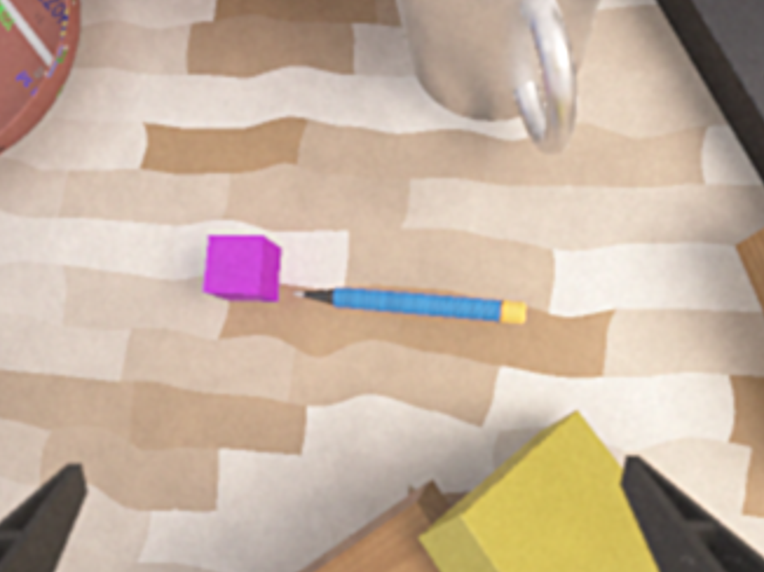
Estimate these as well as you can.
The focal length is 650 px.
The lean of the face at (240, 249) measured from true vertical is 90°.
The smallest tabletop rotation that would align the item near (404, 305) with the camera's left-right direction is 6°.
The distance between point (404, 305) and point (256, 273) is 6.2 centimetres.
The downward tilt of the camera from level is 77°.
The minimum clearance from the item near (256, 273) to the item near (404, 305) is 0.8 centimetres.
